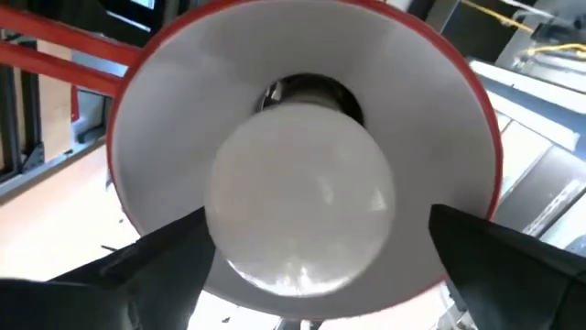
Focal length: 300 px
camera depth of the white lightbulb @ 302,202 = 0.081 meters
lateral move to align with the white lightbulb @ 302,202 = Left by 0.009 meters
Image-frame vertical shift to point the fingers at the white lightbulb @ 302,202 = Up
